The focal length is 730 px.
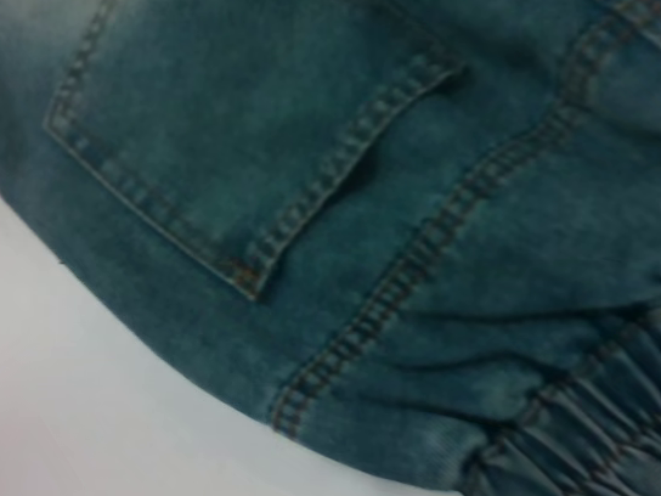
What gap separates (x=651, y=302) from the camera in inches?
8.22

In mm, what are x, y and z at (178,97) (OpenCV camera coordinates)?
(-56, -56, 275)

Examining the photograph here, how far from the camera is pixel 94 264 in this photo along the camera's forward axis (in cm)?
26.6

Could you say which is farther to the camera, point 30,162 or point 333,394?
point 30,162

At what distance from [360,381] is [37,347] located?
0.387 feet

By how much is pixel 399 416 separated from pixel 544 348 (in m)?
0.05

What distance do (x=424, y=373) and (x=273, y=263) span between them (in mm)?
61

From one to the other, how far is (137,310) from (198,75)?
8.9cm

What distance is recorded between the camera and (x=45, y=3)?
30.5cm

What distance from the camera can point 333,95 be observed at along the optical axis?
25.1cm

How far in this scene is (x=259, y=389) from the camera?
0.23 metres

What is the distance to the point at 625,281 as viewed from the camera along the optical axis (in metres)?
0.21

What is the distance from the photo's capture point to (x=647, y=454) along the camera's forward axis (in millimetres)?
202

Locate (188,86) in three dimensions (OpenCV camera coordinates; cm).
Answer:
(-5.2, -6.0, 27.4)

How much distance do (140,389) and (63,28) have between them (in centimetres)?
14.9

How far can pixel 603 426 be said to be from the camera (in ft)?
0.68

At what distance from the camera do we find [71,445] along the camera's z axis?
251 millimetres

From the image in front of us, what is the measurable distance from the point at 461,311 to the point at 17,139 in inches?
7.43

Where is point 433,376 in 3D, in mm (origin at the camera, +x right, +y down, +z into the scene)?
(31, 39, 221)

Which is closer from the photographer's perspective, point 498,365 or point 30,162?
point 498,365
